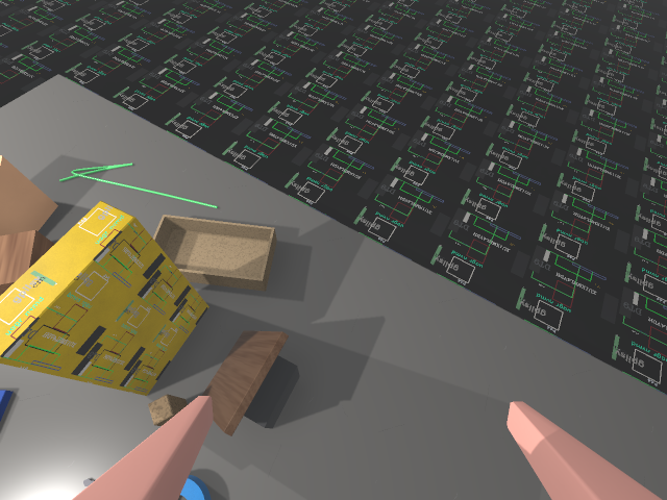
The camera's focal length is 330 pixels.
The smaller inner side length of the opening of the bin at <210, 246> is 67 millimeters.
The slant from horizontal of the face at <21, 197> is 90°.
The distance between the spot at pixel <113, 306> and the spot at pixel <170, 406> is 112 millimeters.
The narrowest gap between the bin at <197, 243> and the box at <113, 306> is 18 millimeters.
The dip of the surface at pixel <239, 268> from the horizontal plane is 0°.
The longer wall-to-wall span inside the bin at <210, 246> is 135 millimeters.
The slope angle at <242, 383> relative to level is 58°.
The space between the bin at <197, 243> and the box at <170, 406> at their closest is 129 millimeters.
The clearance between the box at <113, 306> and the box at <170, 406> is 28 millimeters.
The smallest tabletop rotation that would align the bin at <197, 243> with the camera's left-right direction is 6°.
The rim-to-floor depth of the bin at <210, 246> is 29 millimeters.
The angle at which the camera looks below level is 61°.
